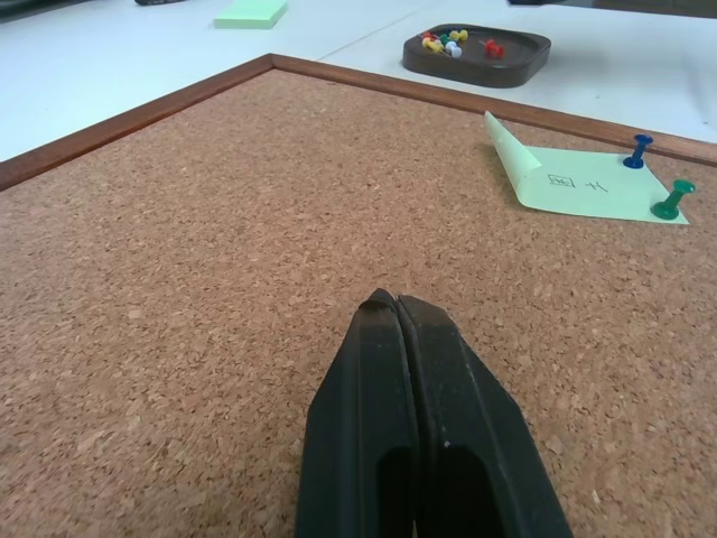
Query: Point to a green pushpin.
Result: (672, 200)
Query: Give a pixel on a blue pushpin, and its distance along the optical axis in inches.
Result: (640, 150), 7 inches
